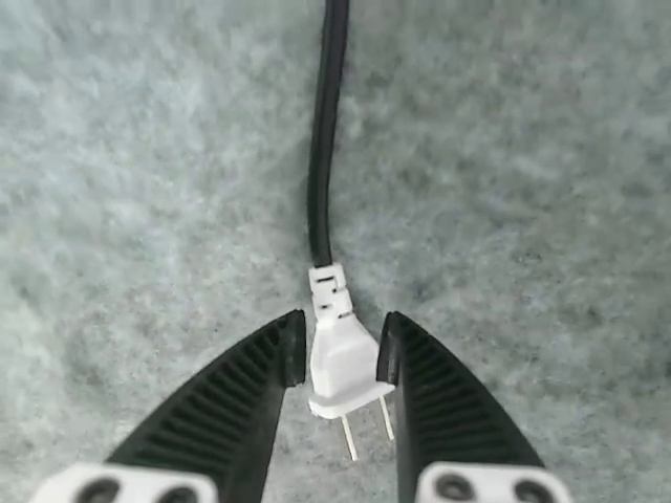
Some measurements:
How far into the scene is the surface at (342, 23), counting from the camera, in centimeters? 11.4 centimeters
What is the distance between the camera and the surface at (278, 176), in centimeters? 12.8 centimeters
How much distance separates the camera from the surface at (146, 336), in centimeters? 14.8 centimeters
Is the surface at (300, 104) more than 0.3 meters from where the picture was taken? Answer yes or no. no
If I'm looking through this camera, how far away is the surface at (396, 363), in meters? 0.111 meters
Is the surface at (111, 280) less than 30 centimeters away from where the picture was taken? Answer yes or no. yes
